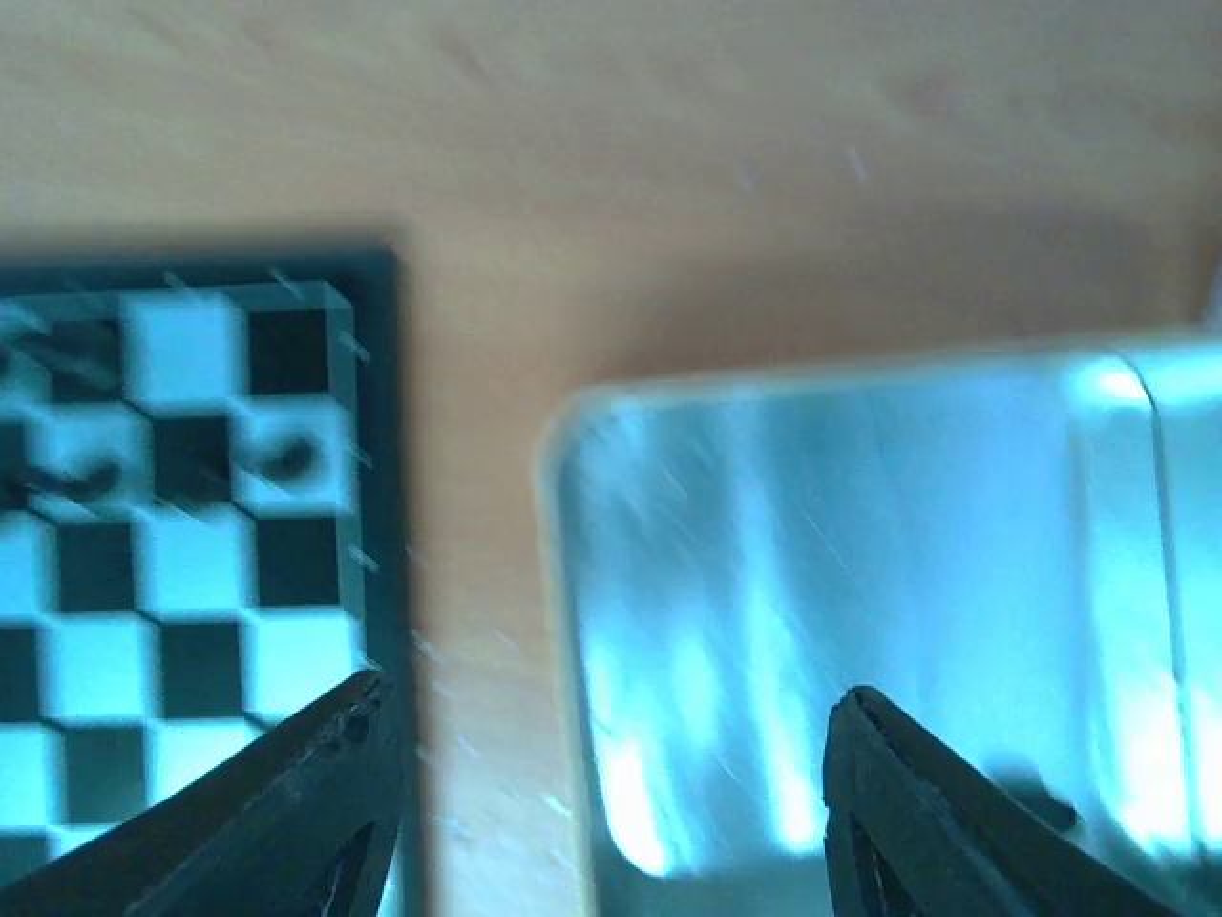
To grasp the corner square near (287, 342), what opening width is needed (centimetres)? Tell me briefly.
Probably around 2.4 cm.
